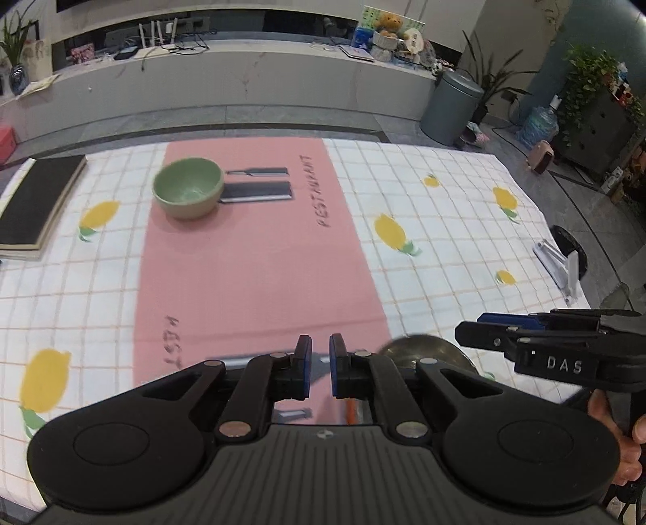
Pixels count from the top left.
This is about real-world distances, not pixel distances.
Give an estimate of the distance between point 243,500 and point 185,59. Reply in plain English. -> Point 243,500 and point 185,59 are 60.7 inches apart.
How much is the distance from point 160,239 to point 290,51? Reply in plain English. -> The estimated distance from point 290,51 to point 160,239 is 50.7 inches.
hey which is further back, point 160,239 or point 185,59
Reply in plain English. -> Ranking point 160,239 and point 185,59 by depth, the farther comes out as point 185,59.
depth from camera for point 290,51
Reply in plain English. -> The depth of point 290,51 is 45.6 inches.
i need the depth for point 243,500
Reply in plain English. -> The depth of point 243,500 is 1.5 inches.
